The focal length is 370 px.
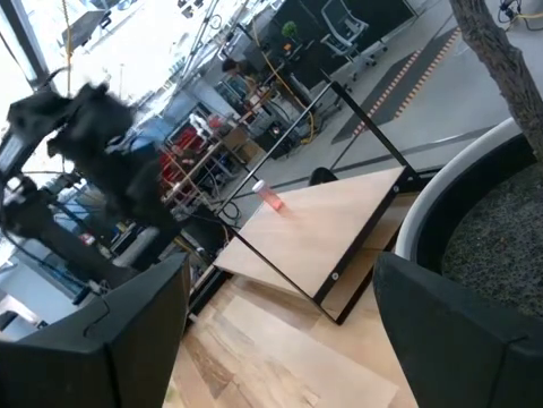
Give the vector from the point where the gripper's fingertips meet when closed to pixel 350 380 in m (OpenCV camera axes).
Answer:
(0.067, 0.140, 0.224)

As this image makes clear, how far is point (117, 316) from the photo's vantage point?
65mm

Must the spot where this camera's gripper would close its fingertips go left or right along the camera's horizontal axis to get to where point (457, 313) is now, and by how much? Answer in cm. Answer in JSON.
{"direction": "right", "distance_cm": 3.2}

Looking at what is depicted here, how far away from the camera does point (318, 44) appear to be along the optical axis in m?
4.13

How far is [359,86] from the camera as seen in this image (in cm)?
442.5

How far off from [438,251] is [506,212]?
0.117 feet

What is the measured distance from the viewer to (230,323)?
0.60 metres

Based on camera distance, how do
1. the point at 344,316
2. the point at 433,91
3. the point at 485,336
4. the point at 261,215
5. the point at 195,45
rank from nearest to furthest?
the point at 485,336, the point at 344,316, the point at 261,215, the point at 433,91, the point at 195,45

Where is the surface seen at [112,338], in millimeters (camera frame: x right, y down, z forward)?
(-26, 22, 59)

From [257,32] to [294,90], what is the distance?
0.75 meters

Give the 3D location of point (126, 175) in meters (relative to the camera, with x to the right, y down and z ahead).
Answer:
(-0.210, -0.042, 0.516)

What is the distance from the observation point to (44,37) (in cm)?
336.7

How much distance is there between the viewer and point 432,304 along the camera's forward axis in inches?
3.09

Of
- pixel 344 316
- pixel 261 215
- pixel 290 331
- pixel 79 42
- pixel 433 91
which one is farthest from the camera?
pixel 79 42

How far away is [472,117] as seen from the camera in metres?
2.29

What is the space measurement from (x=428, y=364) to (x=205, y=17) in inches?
173.63

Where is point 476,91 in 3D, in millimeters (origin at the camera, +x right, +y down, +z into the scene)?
(1337, -736, 2474)

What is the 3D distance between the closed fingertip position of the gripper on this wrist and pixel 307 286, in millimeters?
314

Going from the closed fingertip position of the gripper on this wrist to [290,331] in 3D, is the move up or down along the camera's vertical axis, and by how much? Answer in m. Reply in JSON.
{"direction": "down", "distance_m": 0.140}

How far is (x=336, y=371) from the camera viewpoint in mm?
353

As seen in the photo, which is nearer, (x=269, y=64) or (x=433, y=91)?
(x=433, y=91)

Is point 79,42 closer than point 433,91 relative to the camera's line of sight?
No

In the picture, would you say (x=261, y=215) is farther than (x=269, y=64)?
No

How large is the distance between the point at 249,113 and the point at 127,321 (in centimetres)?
417.5

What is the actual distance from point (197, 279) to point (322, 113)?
3987mm

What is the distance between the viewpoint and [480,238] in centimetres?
17.7

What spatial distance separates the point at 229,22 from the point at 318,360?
4.18 m
